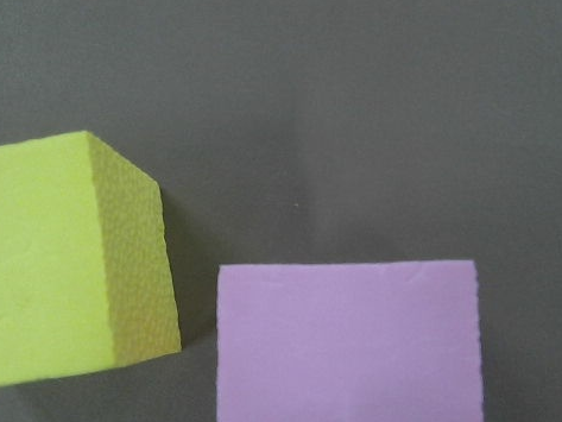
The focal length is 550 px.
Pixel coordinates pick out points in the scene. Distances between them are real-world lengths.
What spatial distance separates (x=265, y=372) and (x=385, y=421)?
1.20 inches

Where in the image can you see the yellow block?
(23, 265)

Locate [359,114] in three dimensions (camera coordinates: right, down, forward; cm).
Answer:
(2.9, -3.5, 20.3)

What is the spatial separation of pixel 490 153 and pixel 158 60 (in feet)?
0.42

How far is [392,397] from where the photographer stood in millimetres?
127

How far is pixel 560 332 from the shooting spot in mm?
184

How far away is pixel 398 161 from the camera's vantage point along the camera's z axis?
0.20m

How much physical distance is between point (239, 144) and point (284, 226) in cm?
3.5

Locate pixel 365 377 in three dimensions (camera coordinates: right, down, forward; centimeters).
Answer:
(2.0, 4.0, 12.9)

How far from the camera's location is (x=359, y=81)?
0.673 ft

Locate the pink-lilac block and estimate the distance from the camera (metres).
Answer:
(349, 388), 0.128 metres

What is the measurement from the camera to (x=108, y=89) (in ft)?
0.69

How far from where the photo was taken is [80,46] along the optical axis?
21.6 centimetres

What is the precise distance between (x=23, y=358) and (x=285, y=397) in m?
0.06

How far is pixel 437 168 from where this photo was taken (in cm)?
19.7

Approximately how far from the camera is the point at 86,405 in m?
0.19

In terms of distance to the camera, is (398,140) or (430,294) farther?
(398,140)

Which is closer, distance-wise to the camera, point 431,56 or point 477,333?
point 477,333
